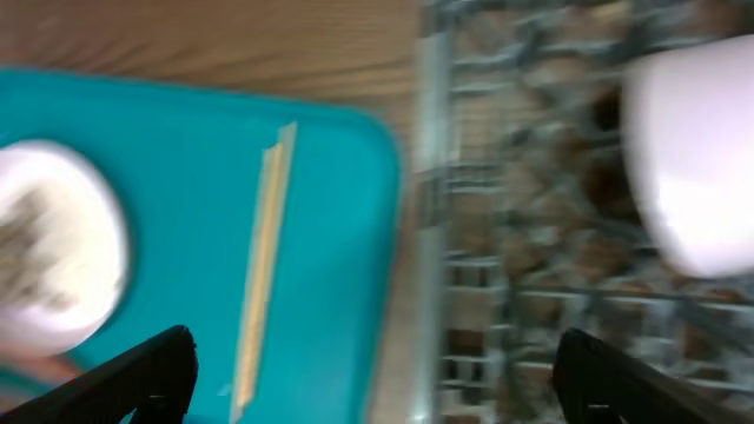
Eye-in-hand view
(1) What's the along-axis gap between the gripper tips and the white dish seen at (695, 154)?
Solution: Roughly 7.5 centimetres
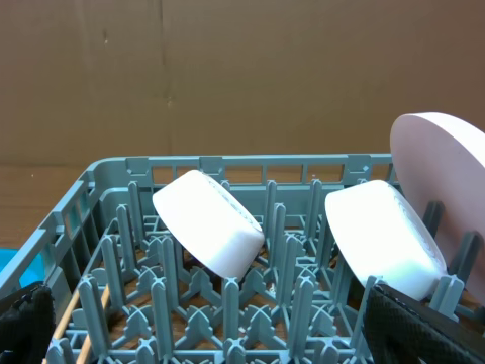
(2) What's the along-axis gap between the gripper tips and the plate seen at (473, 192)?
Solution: Roughly 12.8 centimetres
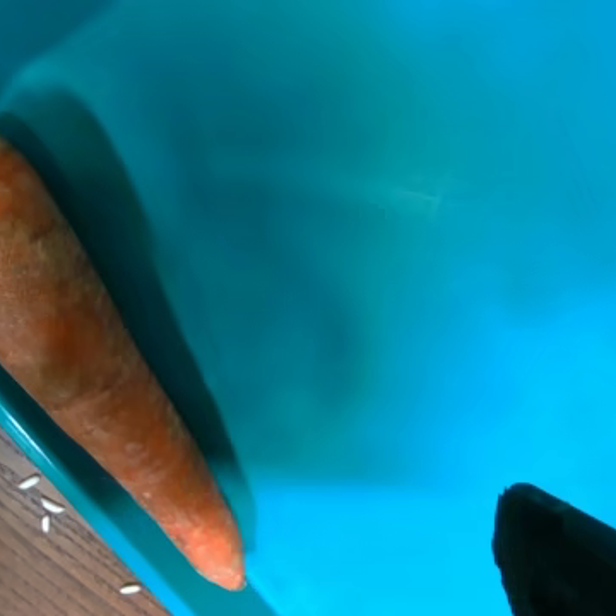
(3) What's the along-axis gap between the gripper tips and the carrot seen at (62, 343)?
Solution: Roughly 2.1 centimetres
